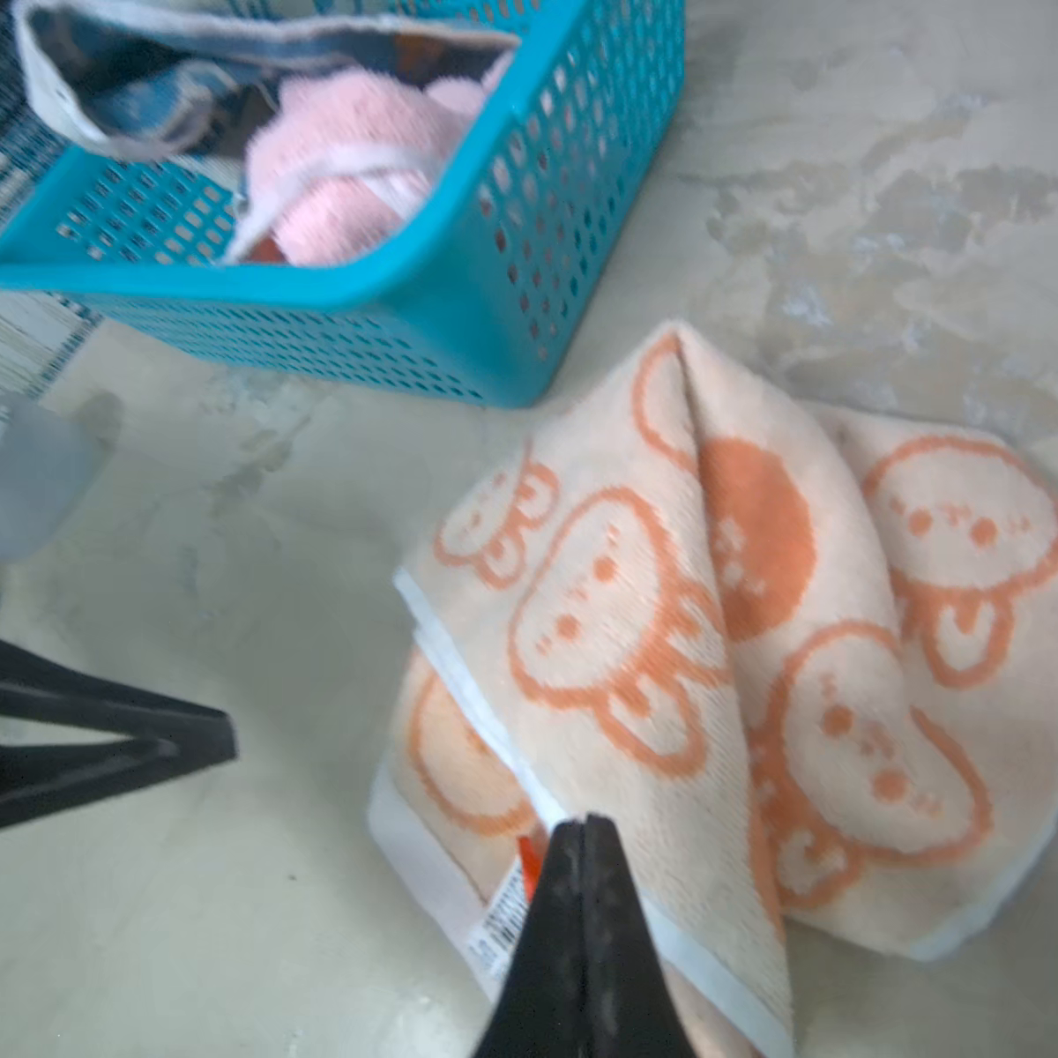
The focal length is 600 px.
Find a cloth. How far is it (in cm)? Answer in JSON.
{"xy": [778, 626], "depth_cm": 15.0}
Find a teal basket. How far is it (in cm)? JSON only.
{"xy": [448, 314], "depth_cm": 18.7}
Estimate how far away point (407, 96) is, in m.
0.17
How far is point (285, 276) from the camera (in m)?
0.17
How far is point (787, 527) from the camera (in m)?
0.15
